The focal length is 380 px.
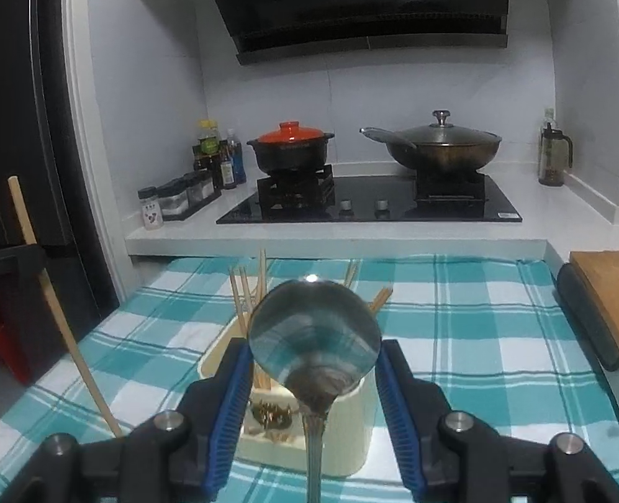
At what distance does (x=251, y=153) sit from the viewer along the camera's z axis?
1389 mm

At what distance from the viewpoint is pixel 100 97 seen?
2.693 ft

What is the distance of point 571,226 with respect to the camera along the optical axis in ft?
2.319

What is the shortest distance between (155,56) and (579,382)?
4.305ft

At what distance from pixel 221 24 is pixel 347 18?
0.511 m

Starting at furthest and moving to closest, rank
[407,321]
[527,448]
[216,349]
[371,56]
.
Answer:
[371,56]
[407,321]
[216,349]
[527,448]

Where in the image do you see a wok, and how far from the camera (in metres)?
[434, 143], 0.832 metres

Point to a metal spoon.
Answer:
(316, 333)

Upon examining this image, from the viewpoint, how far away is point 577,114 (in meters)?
0.858

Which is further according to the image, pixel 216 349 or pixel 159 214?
pixel 159 214

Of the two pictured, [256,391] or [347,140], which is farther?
[347,140]

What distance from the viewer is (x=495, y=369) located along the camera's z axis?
45.3cm

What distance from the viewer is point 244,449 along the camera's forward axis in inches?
14.42

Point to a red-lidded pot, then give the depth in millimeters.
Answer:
[291, 146], 990 millimeters

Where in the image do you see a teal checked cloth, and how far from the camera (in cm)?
[474,314], 57.5 cm

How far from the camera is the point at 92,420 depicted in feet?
1.418

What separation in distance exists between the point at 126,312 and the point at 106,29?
0.747 meters

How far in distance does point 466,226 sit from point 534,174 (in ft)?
1.902

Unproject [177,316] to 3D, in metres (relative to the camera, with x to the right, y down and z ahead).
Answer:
(-0.248, 0.122, 0.680)

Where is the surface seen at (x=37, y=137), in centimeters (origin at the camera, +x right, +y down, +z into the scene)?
(-77.0, -31.9, 84.2)

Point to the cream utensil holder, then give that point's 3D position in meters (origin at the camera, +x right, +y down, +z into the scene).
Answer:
(350, 432), at (0.037, 0.166, 0.322)

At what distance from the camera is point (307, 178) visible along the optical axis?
1.067 metres
